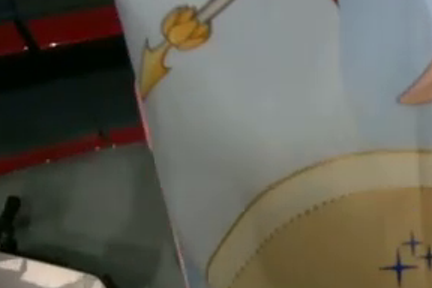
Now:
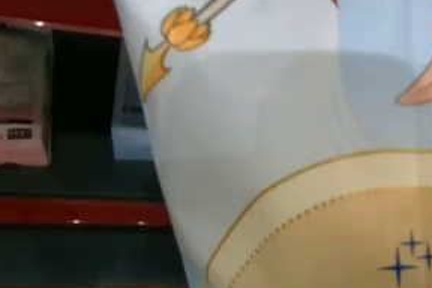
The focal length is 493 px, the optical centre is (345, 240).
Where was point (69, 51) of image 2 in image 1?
out of view
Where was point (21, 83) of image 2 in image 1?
out of view
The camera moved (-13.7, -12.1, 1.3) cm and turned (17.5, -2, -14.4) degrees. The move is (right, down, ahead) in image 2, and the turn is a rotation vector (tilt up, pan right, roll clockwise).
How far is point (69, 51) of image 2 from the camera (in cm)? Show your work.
In image 1: out of view, so can't triangulate
Estimated depth ≈ 70.4 cm
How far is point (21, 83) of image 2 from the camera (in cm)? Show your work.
In image 1: out of view, so can't triangulate
Estimated depth ≈ 64.9 cm
